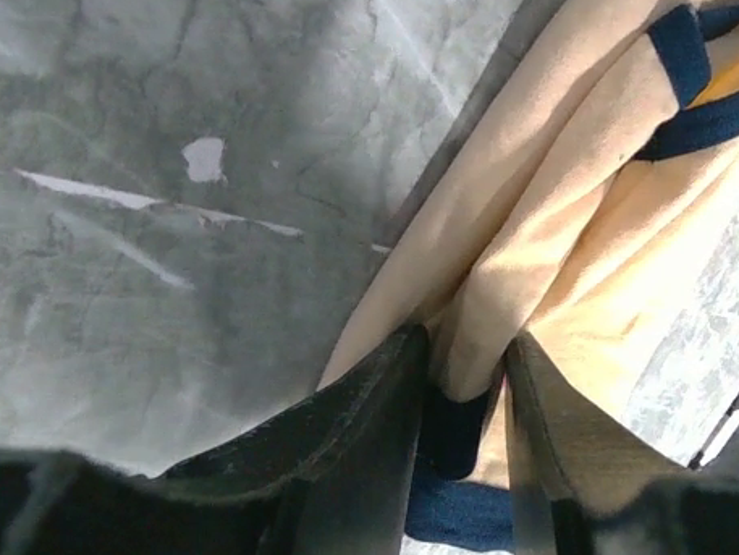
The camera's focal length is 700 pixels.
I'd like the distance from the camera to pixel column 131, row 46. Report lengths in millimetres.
95
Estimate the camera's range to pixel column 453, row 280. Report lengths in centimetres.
14.0
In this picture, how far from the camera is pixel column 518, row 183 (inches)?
5.2
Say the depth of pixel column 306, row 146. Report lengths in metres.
0.116
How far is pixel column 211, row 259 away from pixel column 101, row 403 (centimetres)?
3.1
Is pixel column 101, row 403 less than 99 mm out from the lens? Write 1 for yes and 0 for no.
0
